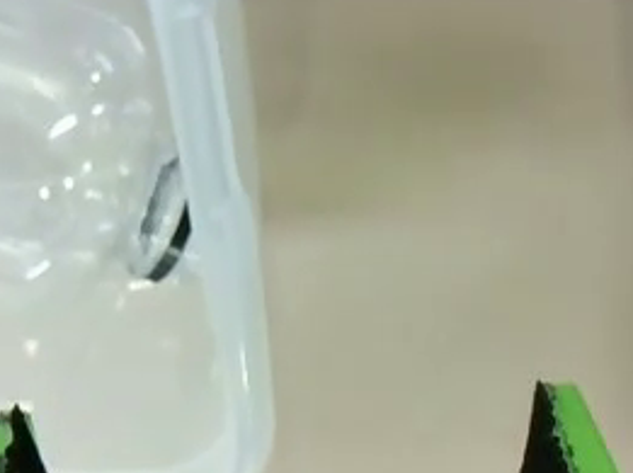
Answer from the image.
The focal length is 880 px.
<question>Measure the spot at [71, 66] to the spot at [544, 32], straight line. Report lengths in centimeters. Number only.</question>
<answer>16.4</answer>
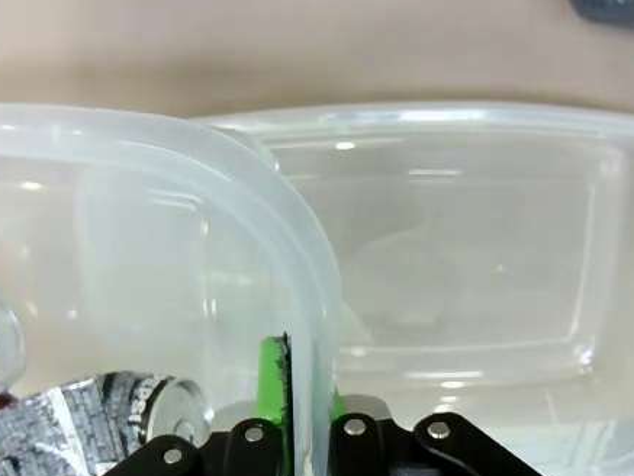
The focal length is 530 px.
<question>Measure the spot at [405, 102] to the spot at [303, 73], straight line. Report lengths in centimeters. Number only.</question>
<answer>6.0</answer>
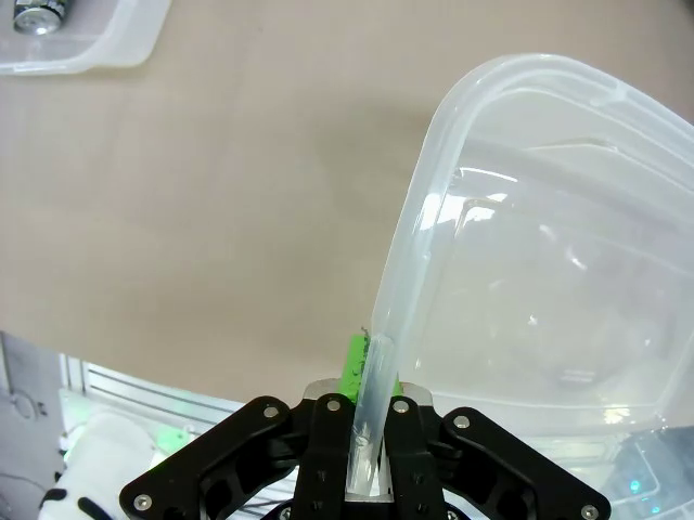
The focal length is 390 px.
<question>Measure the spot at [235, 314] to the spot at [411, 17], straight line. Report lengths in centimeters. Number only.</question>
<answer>29.8</answer>
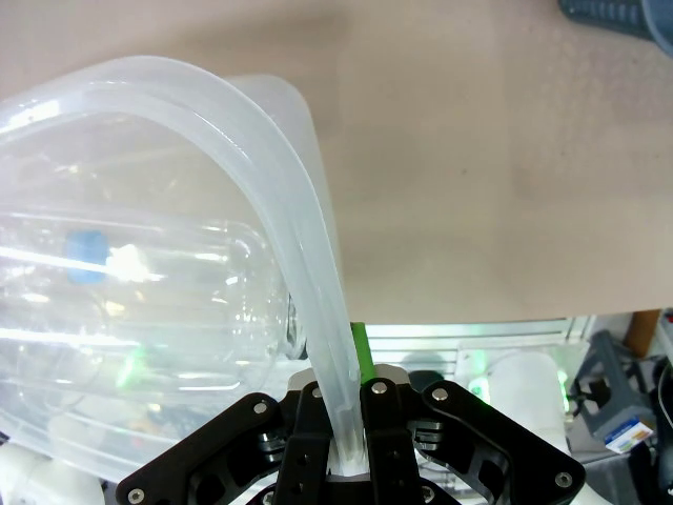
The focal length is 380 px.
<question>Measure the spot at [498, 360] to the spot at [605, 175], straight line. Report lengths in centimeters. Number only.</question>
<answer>39.1</answer>
